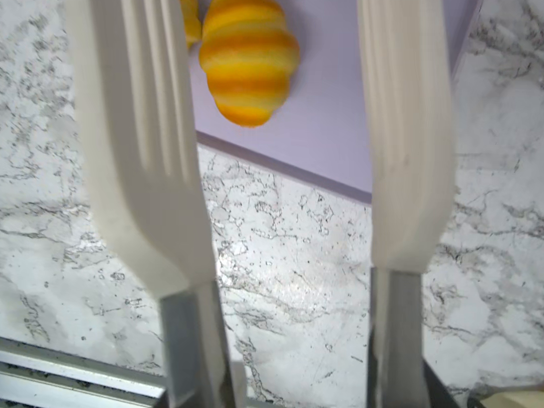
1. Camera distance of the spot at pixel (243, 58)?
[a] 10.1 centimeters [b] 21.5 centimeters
[b] 21.5 centimeters
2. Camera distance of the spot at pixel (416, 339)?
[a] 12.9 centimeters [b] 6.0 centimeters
[b] 6.0 centimeters
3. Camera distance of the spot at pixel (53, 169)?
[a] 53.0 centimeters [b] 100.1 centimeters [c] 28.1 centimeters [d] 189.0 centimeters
[c] 28.1 centimeters
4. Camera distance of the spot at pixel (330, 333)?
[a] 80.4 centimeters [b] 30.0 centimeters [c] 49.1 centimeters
[b] 30.0 centimeters
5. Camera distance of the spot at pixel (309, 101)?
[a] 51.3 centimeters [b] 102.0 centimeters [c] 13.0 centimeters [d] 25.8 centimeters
[d] 25.8 centimeters
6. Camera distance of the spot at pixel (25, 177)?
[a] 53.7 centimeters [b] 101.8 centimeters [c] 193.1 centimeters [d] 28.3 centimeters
[d] 28.3 centimeters
